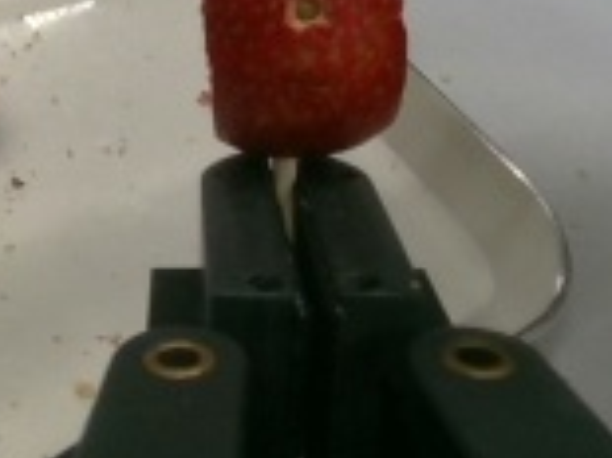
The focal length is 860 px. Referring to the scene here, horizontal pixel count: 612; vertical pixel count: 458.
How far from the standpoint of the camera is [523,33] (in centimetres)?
27.7

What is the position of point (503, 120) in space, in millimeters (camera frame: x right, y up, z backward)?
(54, 31, -245)

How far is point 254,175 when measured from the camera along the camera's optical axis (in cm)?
9.2

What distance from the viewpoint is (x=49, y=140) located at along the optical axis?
0.595 ft

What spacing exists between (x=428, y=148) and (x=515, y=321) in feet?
0.160

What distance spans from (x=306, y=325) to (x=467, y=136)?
0.135 meters

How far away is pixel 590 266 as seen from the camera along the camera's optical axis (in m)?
0.220

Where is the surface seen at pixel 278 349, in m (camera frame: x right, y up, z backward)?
(-0.003, -0.010, -0.076)

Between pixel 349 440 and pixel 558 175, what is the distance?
17.7cm

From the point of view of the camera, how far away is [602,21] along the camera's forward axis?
297 mm

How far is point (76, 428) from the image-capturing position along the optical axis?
0.145m

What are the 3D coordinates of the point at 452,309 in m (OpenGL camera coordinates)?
(0.030, -0.017, -0.192)

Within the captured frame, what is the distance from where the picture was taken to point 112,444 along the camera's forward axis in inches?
2.34

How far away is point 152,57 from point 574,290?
0.115 metres

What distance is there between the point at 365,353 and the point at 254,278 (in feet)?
0.038

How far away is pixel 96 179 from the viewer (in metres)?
0.179

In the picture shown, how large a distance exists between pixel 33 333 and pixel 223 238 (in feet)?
0.273

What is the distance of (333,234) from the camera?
0.270 feet
